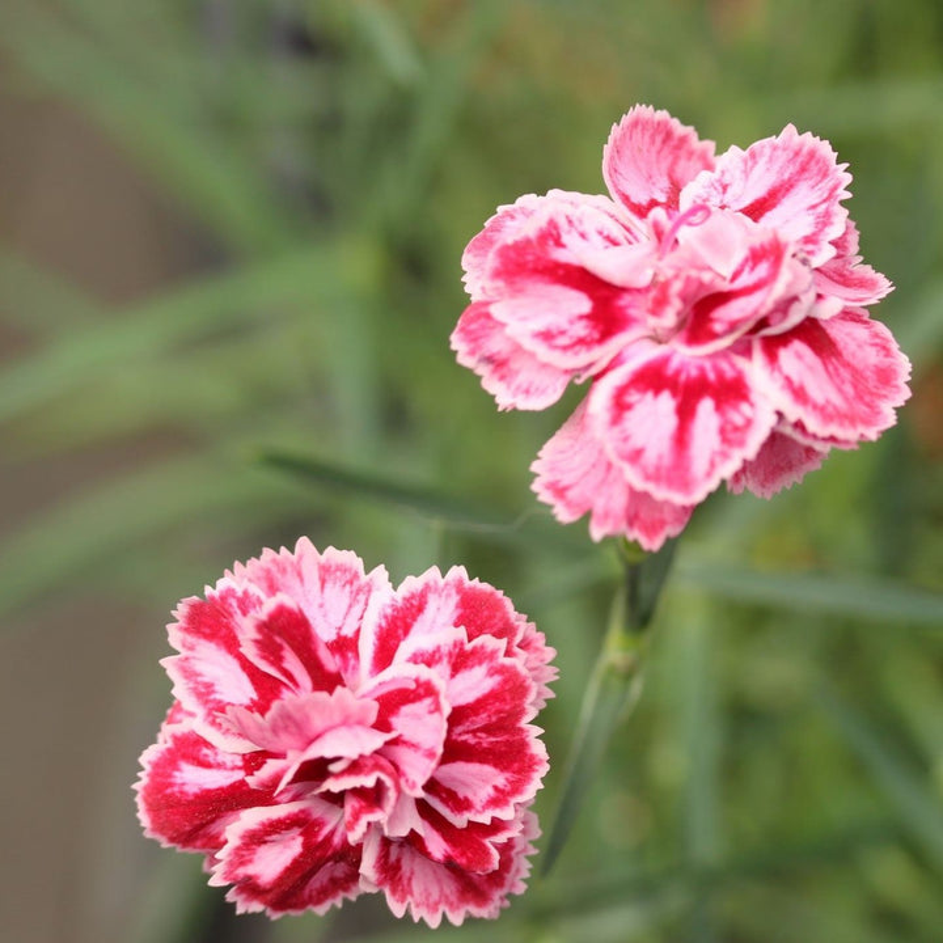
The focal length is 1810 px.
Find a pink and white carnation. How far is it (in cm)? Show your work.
Pixel: (684, 326)
Opposite edges: (460, 362), (888, 283)
Size in the image = √((888 - 460)² + (362 - 283)²) = 435 px
Physical size ≈ 3.9 cm
Distance from the camera = focal length × physical size / size in the image = 1810 × 3.9 / 435 = 16.2 cm
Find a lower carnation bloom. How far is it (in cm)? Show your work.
Pixel: (352, 739)
Opposite edges: (172, 707), (545, 770)
Size in the image = √((545 - 172)² + (770 - 707)²) = 378 px
Physical size ≈ 3.3 cm
Distance from the camera = focal length × physical size / size in the image = 1810 × 3.3 / 378 = 15.8 cm
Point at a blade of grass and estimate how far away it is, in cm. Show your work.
Pixel: (389, 493)
Opposite edges: (261, 456), (512, 527)
Size in the image = √((512 - 261)² + (527 - 456)²) = 261 px
Physical size ≈ 3.0 cm
Distance from the camera = focal length × physical size / size in the image = 1810 × 3.0 / 261 = 20.8 cm
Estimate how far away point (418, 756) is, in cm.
15.6
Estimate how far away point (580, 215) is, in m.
0.165
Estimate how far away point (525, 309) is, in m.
0.162
